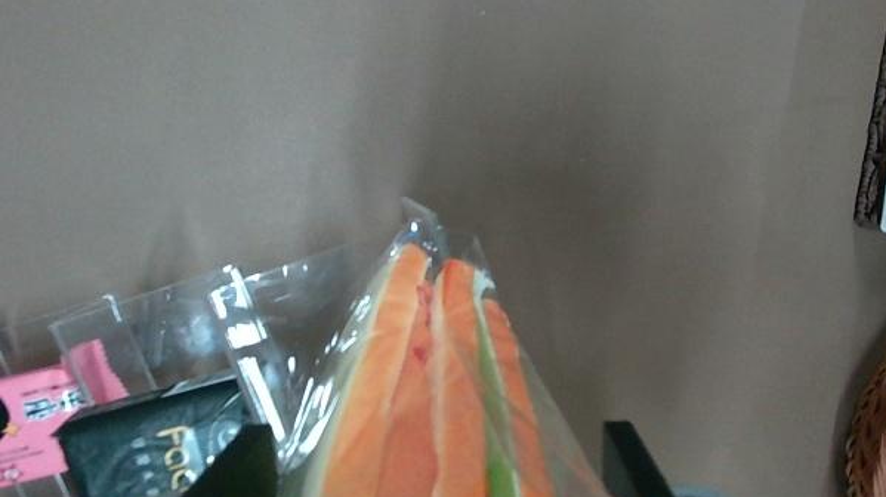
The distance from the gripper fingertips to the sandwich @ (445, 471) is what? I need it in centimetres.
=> around 1.9 cm
